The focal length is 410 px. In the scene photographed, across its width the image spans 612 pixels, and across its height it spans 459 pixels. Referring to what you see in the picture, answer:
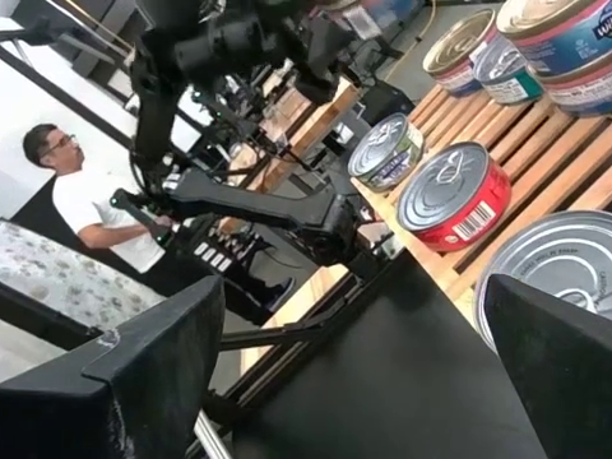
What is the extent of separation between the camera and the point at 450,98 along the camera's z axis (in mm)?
451

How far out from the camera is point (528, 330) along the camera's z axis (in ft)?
0.282

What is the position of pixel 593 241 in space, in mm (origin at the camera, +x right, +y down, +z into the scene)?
(135, 6, 188)

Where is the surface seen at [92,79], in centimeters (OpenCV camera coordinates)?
(-232.8, -163.8, 461.5)

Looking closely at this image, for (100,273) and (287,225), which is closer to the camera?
(287,225)

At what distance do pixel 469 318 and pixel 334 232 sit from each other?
33.2cm

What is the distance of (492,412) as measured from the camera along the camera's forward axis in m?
0.390

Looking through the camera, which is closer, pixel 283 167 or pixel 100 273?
pixel 283 167

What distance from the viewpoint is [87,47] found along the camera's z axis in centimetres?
219.3

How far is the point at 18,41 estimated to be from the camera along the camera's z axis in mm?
1662

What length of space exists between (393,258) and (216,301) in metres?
0.566

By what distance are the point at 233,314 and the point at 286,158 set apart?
35.52 inches

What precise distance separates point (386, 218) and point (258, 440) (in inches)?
18.03

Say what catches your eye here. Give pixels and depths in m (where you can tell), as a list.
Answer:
- red-sided tin (455,194): 0.296 m
- large silver lid (582,287): 0.182 m
- person (86,204)

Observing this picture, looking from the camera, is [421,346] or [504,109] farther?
[421,346]

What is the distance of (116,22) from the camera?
12.682ft

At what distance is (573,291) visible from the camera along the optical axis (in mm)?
183

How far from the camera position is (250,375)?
766 millimetres
